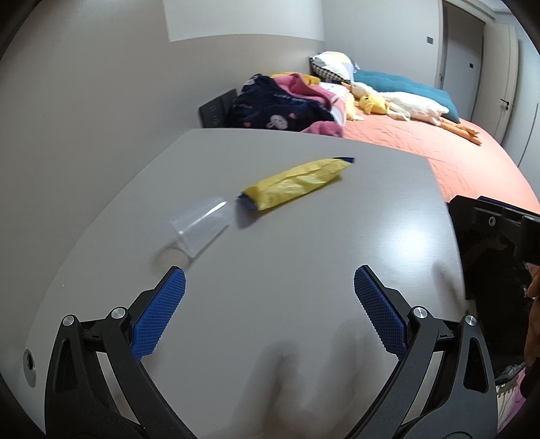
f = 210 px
(1) Can you tell if the point at 374,227 is closer to the camera than the point at 263,181?
[1] No
[2] Yes
Solution: 2
(2) Can you tell if the point at 109,159 is closer to the camera than the point at 403,98?
[1] No
[2] Yes
Solution: 2
(3) Can you tell if the point at 387,201 is closer to the camera than the point at 398,110?
[1] Yes
[2] No
Solution: 1
(4) Tell me the distance between the camera and the point at 269,299.
[1] 33.0 centimeters
[2] 16.2 centimeters
Solution: 2
